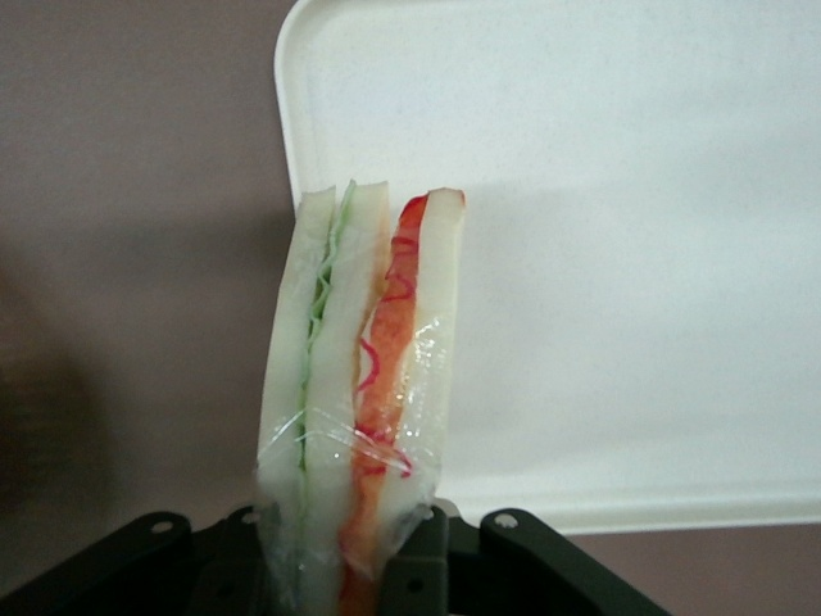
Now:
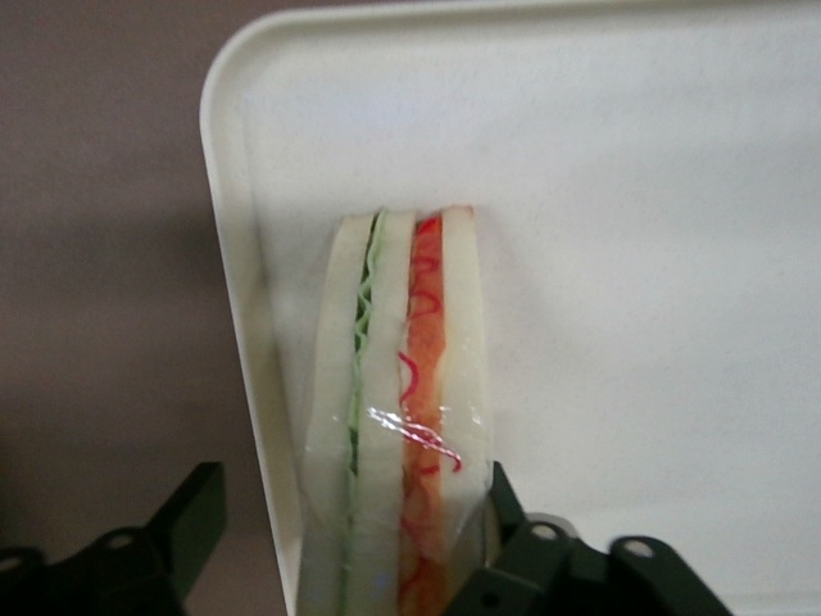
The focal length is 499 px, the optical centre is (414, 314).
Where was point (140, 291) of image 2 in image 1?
[217, 219]
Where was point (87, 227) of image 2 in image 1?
[175, 164]
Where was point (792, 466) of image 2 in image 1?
[770, 366]
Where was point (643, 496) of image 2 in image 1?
[642, 393]
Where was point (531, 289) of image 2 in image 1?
[546, 210]
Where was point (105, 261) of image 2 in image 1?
[189, 193]
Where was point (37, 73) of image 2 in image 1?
[138, 34]
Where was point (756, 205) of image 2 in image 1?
[738, 134]
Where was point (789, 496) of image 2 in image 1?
[768, 392]
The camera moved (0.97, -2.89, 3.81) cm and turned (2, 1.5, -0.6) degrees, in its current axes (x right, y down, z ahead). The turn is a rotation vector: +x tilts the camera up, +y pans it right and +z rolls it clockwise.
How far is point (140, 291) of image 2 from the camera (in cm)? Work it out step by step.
Match in image 1: (217, 219)
Lens distortion: small
Corrected for the turn = (217, 219) rotated by (-2, -1.5, 0.6) degrees = (204, 234)
Shift in x = 204 - 140 = 64 px
Pixels from centre = 204 - 414 = -210 px
Depth = (focal length * move right - pixels from centre * move ahead) / shift = (499 * 0.97 - (-210) * 3.81) / 64 = (484.03 - (-800.1)) / 64 = 1284.13 / 64 = 20.1 cm
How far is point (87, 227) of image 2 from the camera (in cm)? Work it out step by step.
Match in image 1: (175, 164)
Lens distortion: small
Corrected for the turn = (175, 164) rotated by (-2, -1.5, 0.6) degrees = (163, 178)
Shift in x = 163 - 87 = 76 px
Pixels from centre = 163 - 414 = -251 px
Depth = (focal length * move right - pixels from centre * move ahead) / shift = (499 * 0.97 - (-251) * 3.81) / 76 = (484.03 - (-956.31)) / 76 = 1440.34 / 76 = 19.0 cm
